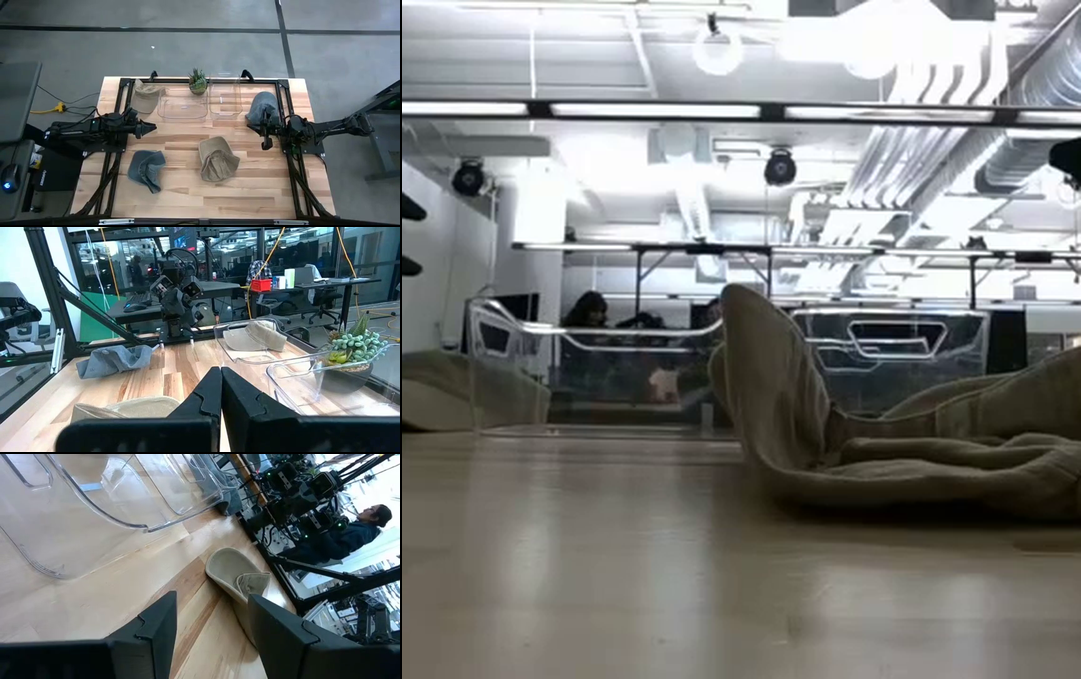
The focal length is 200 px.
Tell me the gap between the fingertips and the tan bucket hat at (241, 578).
Answer: 35.0 cm
